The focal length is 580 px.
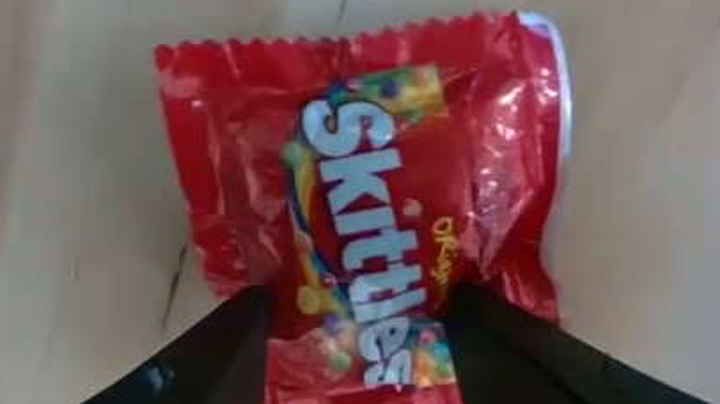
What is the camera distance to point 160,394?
0.208 ft

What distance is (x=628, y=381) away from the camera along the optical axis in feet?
0.233

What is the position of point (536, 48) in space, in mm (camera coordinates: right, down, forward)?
(29, -25, 99)

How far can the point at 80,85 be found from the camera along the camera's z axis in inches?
4.20

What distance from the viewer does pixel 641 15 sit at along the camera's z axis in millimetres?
110

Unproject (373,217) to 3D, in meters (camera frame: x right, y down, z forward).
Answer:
(0.002, 0.003, 0.097)

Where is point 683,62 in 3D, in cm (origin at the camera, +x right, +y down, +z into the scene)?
(5.9, -2.6, 11.1)

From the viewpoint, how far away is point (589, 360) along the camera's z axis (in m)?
0.077

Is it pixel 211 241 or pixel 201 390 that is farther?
pixel 211 241

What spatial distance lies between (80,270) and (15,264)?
1.3 centimetres

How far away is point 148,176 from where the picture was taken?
109mm

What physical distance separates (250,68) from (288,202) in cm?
2.4

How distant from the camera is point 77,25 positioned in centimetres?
10.5

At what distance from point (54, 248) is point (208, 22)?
0.054 m

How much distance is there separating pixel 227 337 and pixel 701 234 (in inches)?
3.60

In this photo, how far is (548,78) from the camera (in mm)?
100

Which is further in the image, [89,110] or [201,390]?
[89,110]

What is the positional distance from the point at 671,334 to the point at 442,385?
4.8 cm

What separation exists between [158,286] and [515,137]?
72 millimetres

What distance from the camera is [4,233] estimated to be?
0.358ft
